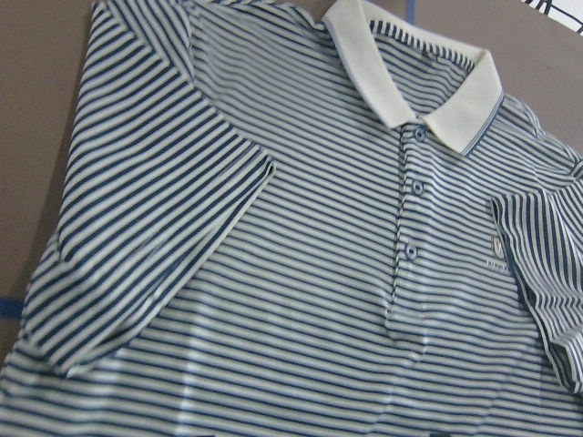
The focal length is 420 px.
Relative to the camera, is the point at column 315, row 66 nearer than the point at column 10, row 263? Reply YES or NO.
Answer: NO
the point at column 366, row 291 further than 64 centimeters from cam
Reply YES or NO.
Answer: NO
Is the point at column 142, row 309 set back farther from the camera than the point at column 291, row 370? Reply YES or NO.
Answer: NO
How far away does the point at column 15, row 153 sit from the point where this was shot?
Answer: about 21.7 centimeters
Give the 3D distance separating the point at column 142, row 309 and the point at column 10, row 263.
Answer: about 6.7 centimeters
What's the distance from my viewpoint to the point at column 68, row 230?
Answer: about 20.1 centimeters
